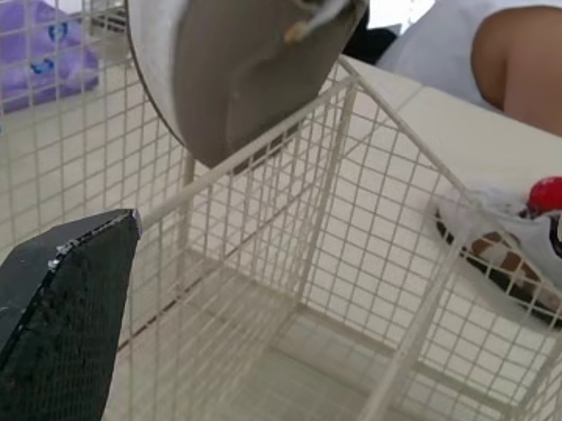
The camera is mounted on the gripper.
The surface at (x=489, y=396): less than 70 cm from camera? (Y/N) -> Y
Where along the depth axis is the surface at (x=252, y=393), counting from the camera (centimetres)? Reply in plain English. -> The surface at (x=252, y=393) sits 35.9 cm from the camera.
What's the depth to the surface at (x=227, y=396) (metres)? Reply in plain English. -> In this image, the depth of the surface at (x=227, y=396) is roughly 0.354 m.
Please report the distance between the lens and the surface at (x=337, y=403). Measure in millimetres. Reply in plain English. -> The range from the camera to the surface at (x=337, y=403) is 363 mm.
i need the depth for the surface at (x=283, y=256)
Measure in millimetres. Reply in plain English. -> The distance between the lens and the surface at (x=283, y=256) is 374 mm.
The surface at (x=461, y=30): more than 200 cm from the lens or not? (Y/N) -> N
